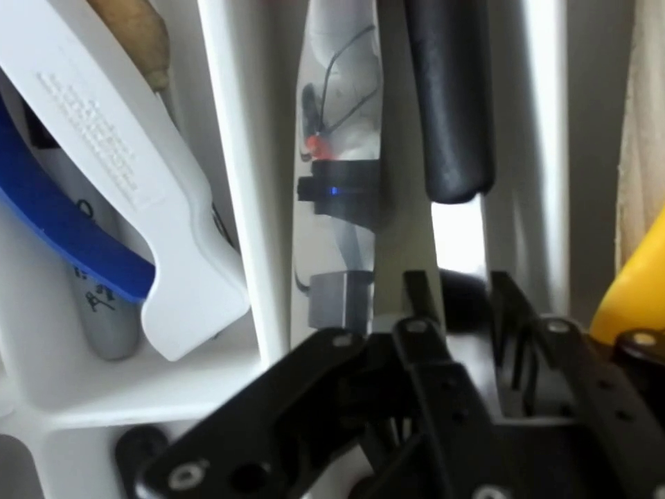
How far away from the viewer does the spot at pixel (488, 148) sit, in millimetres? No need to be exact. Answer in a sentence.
It's about 140mm away.
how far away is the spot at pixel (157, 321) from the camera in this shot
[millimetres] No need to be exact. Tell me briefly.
194mm.
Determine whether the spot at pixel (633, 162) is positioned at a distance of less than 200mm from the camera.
Yes.
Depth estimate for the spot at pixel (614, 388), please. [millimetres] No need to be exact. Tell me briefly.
About 93mm from the camera.
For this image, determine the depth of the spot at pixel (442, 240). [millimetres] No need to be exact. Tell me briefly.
156mm or so.
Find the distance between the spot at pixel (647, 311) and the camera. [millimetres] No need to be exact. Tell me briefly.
127mm.
